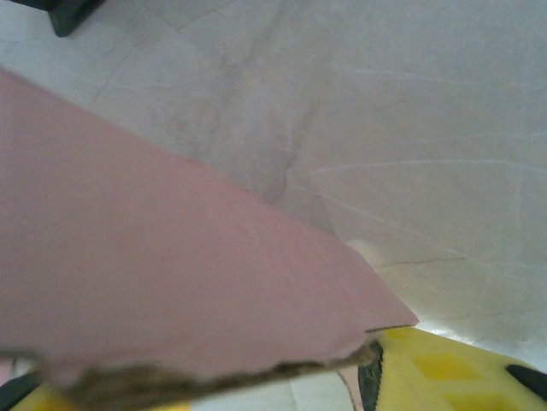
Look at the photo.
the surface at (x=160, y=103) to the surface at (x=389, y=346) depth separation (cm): 5.7
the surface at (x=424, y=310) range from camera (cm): 9.8
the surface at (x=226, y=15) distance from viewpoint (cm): 10.6
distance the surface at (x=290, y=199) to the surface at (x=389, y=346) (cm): 5.4
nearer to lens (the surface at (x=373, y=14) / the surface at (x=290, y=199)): surface at (x=373, y=14)
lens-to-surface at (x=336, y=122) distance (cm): 9.7
